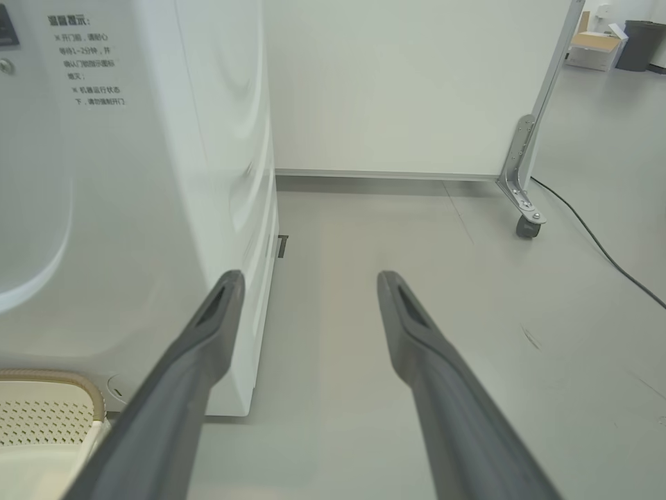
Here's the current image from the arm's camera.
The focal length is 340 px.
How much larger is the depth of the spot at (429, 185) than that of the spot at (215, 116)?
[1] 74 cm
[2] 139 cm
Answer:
[1]
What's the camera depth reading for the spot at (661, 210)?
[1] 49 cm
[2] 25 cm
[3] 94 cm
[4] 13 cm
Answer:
[3]
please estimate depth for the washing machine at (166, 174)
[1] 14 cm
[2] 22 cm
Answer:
[2]
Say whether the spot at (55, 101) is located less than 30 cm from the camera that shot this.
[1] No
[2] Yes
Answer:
[2]
